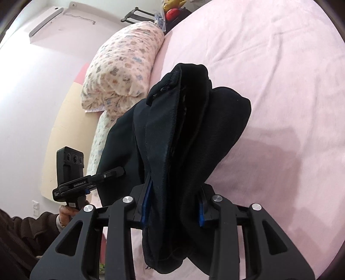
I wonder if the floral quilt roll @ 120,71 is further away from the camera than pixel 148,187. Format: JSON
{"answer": true}
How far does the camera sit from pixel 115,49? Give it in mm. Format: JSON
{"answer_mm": 513}
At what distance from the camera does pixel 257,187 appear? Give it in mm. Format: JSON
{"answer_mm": 146}
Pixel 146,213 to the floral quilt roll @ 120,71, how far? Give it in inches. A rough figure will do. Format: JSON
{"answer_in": 22}
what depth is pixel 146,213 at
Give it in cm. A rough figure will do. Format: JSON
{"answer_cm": 8}
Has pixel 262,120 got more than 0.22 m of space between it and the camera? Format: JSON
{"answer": false}
